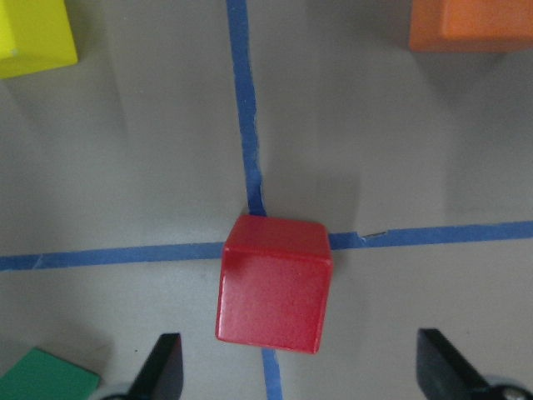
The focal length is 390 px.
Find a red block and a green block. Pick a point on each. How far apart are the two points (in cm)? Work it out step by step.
Red block: pixel (276, 260), depth ~ 17.3 cm
Green block: pixel (42, 377), depth ~ 23.9 cm
Difference across the image ~ 16.7 cm
Depth difference = 23.9 - 17.3 = 6.6 cm
Straight-line distance = sqrt(difference across the image**2 + depth difference**2) = sqrt(16.7**2 + 6.6**2) = 18.0 cm
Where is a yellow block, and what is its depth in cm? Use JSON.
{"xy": [36, 35], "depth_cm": 17.1}
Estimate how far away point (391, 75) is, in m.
0.192
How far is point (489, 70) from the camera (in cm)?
18.8
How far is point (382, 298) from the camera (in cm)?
22.4
